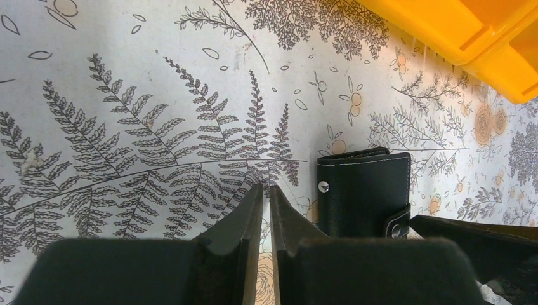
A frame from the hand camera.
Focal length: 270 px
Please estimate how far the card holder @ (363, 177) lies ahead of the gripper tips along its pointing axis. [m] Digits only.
0.019
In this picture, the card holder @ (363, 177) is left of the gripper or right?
right
